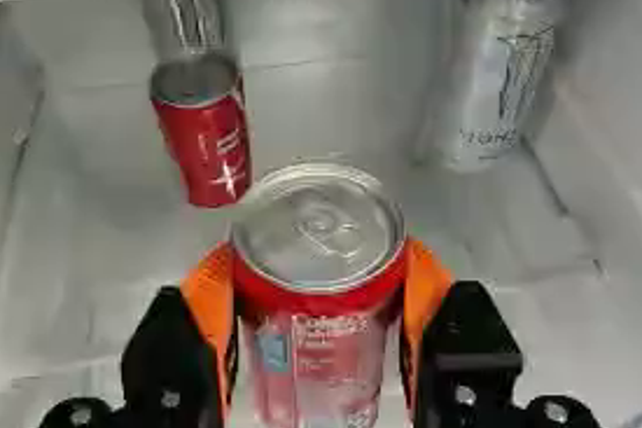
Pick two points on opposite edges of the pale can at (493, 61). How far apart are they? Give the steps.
Physical span ~ 6.1 cm
Endpoints: (448, 50), (545, 75)
Span in the image = sqrt((545 - 448)**2 + (75 - 50)**2) = 100 px
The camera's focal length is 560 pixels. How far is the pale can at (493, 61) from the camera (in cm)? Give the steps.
Distance = focal length * physical span / span in the image = 560 * 6.1 / 100 = 34.2 cm
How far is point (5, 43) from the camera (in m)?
0.422
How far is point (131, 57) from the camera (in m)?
0.483
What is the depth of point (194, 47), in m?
0.397
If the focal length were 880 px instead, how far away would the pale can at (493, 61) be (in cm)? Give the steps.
Distance = focal length * physical span / span in the image = 880 * 6.1 / 100 = 53.7 cm
